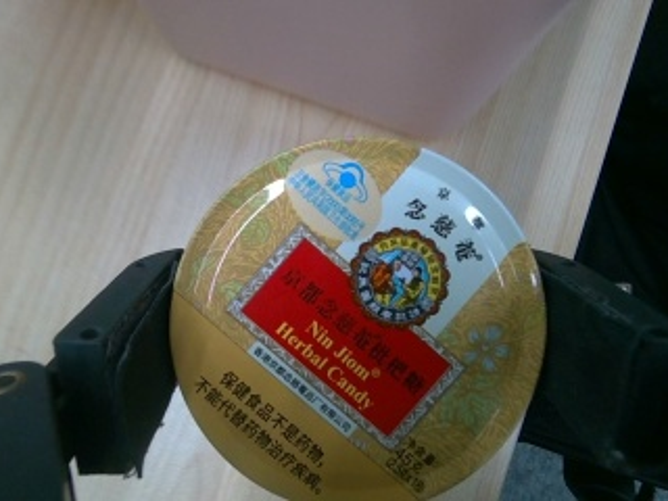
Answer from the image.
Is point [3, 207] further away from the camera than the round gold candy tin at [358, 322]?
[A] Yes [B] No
A
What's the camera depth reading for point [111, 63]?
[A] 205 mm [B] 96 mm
A
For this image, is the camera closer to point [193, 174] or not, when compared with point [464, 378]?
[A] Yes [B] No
B
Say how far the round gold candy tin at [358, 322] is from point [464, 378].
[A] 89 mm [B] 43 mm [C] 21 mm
C
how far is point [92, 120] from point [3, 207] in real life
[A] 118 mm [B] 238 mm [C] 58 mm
C
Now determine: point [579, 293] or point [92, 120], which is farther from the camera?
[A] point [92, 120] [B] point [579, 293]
A
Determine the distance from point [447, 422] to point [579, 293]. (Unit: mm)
31 mm
